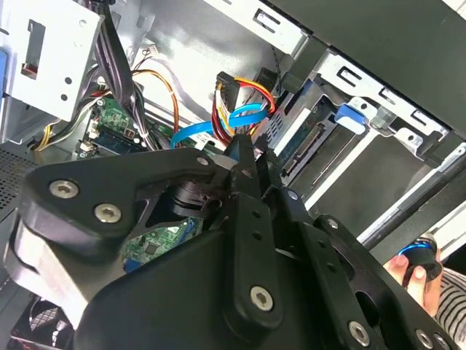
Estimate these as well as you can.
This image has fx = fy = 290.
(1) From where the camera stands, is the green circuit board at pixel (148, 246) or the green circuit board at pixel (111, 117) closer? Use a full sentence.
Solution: The green circuit board at pixel (148, 246) and the green circuit board at pixel (111, 117) differ in depth, and the closer of them is the green circuit board at pixel (111, 117).
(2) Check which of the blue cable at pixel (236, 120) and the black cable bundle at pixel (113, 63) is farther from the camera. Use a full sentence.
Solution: In terms of distance to the camera, between the blue cable at pixel (236, 120) and the black cable bundle at pixel (113, 63) the larger belongs to the blue cable.
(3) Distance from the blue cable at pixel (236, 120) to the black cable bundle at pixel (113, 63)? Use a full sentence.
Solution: A straight line from the black cable bundle at pixel (113, 63) to the blue cable at pixel (236, 120) would be 9.0 cm long.
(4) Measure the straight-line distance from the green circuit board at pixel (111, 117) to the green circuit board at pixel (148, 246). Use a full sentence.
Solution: Between the green circuit board at pixel (111, 117) and the green circuit board at pixel (148, 246), the distance is 19.6 cm.
